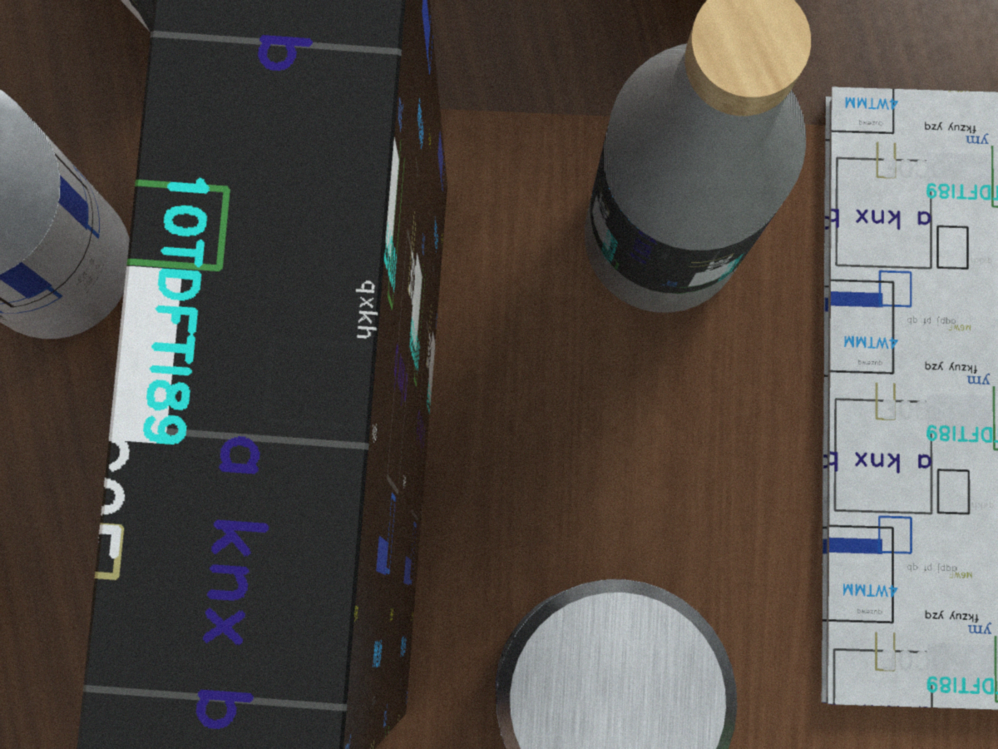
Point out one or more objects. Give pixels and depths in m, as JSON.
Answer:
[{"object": "bottle", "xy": [699, 156], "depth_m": 0.506}]

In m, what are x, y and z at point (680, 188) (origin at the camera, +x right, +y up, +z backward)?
(0.053, 0.054, -0.522)

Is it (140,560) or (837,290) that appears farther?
(837,290)

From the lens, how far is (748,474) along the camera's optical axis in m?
0.669

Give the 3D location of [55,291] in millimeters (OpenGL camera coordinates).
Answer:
(-151, 28, -610)

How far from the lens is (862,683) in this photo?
2.117 ft

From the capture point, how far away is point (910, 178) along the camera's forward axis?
670 millimetres

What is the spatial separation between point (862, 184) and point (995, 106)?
0.059 m

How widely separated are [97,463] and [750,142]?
0.971 ft

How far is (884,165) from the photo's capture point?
0.671 meters

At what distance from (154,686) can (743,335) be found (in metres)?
0.356

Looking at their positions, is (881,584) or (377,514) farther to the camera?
(881,584)

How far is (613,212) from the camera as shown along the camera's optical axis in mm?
578

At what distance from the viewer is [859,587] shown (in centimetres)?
65.0

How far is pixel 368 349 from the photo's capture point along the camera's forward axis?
0.378m

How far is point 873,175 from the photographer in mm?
671

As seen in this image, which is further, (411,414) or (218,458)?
(411,414)

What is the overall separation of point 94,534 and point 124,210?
12.3cm
